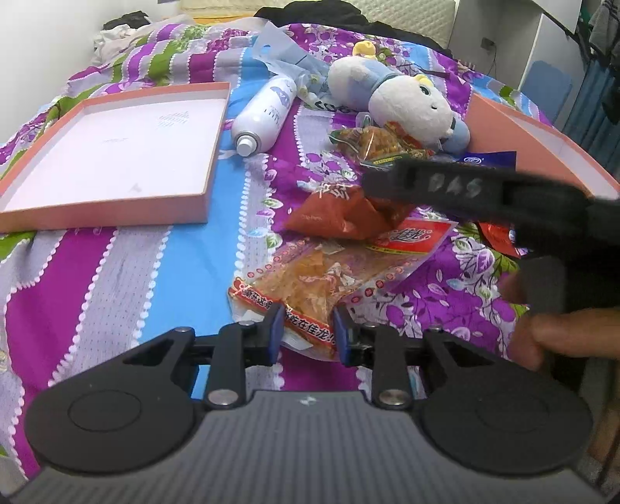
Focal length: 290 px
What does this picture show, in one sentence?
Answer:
It shows a gripper pointed at snack packets on a brightly patterned bed, with a plush toy, a white bottle and pink-edged boxes nearby.
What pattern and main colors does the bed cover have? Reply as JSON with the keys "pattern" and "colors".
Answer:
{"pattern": "stripes with floral prints", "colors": ["purple", "blue", "white", "gray", "green"]}
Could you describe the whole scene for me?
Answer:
A black gripper reaches over a bed with a colorful striped and floral cover, where several snack packets lie in a loose pile. Around them are a white bottle, a plush toy and two pink-edged boxes or trays, the one on the left being empty. A hand is visible at the right, next to a dark piece of equipment.
Which sits in front relative to the camera, the white spray bottle at (264, 116) or the shallow pink tray at (109, 209)? Tell me briefly.
Answer:
The shallow pink tray.
Which is at less depth: the red-brown packet at (341, 217) or the taller pink box at (543, 135)? Tell me briefly.
Answer:
The red-brown packet is closest.
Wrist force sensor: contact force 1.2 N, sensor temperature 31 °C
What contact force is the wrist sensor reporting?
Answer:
The wrist sensor reports a contact force of 1.2 N.
